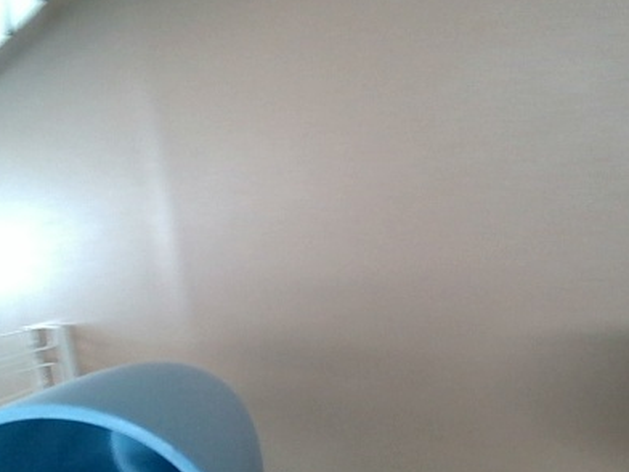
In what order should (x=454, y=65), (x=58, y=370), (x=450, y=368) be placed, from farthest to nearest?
1. (x=58, y=370)
2. (x=450, y=368)
3. (x=454, y=65)

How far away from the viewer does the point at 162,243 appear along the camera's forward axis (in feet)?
2.15

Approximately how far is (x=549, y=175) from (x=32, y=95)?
2.341 feet

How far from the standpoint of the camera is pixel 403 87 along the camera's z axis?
0.42 metres

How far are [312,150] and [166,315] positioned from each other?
0.949ft

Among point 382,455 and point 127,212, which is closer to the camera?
point 382,455

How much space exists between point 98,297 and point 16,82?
0.33 meters

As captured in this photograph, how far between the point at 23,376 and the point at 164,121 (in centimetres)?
63.0

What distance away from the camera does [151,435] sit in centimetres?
11.5

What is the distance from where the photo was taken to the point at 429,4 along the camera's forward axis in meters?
0.40

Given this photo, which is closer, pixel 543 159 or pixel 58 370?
pixel 543 159

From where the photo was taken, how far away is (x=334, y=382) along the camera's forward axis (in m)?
0.50

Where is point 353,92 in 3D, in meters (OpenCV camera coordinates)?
(0.028, -0.101, 0.453)

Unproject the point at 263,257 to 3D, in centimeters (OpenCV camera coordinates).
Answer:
(-4.4, 2.0, 54.4)

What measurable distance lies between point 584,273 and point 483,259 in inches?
2.50

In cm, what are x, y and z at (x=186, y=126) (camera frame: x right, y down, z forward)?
(-12.1, -10.3, 59.8)

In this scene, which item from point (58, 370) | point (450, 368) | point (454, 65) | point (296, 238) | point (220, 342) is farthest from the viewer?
point (58, 370)

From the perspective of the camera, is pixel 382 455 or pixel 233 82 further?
pixel 233 82

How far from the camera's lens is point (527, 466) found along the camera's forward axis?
387mm

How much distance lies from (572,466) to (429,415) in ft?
0.34

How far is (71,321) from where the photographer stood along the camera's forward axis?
0.85m

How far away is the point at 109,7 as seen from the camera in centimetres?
66.8

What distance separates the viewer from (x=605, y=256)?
1.119 ft
